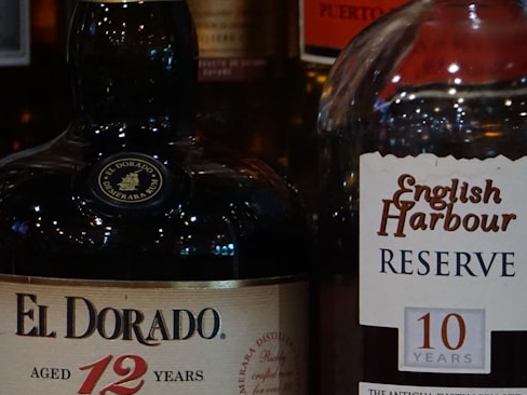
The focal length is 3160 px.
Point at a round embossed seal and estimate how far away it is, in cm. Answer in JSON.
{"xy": [130, 179], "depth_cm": 86.9}
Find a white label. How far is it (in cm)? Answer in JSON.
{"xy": [449, 255], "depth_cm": 85.8}
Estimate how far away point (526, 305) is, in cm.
85.8
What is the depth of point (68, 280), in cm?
86.4
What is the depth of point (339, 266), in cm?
88.2
